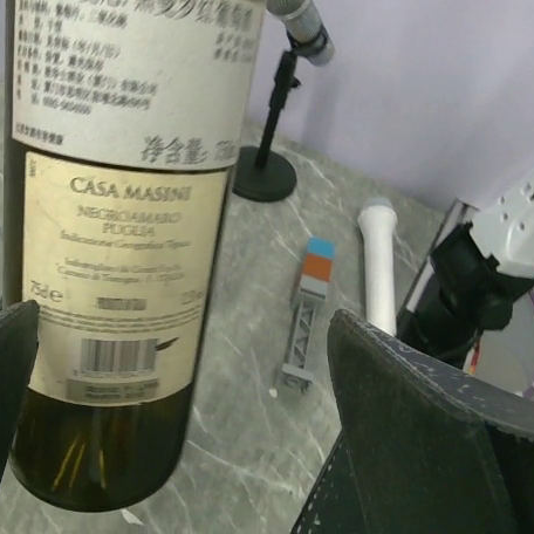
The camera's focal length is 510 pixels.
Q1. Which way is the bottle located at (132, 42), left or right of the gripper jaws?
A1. Left.

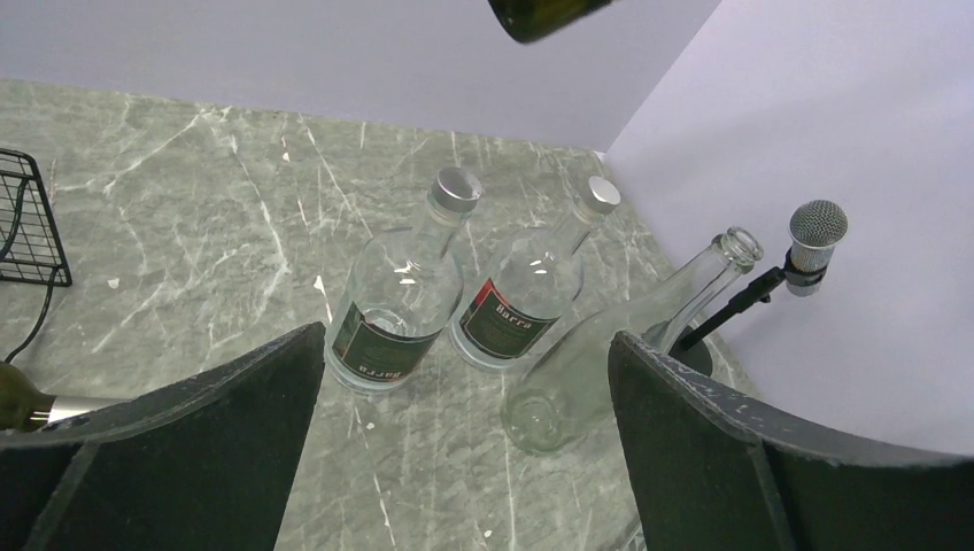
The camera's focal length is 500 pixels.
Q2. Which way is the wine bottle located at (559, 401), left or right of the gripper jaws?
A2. Right.

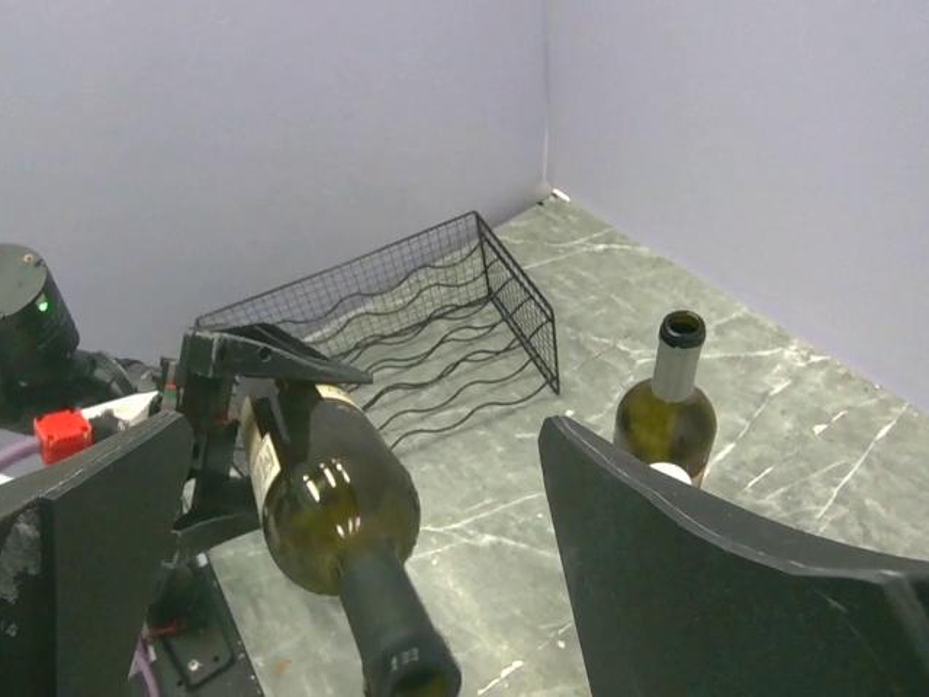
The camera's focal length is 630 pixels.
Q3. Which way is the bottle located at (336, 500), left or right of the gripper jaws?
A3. Left.

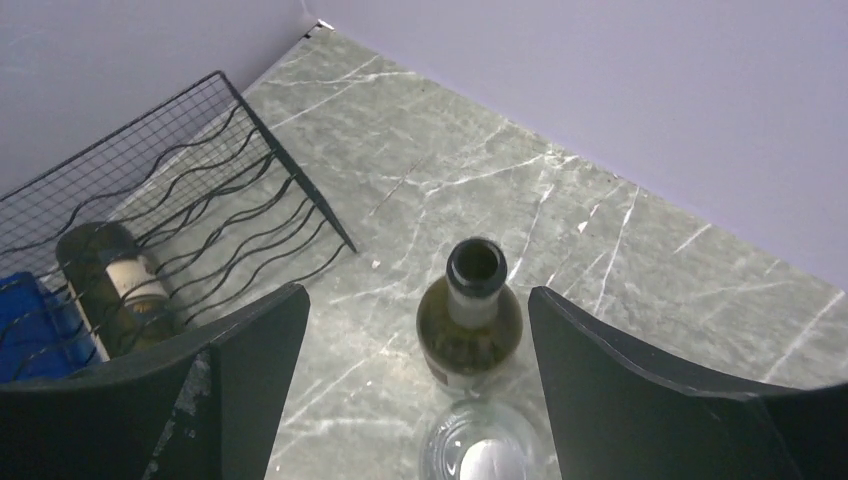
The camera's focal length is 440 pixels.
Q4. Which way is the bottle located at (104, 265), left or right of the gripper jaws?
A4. Left.

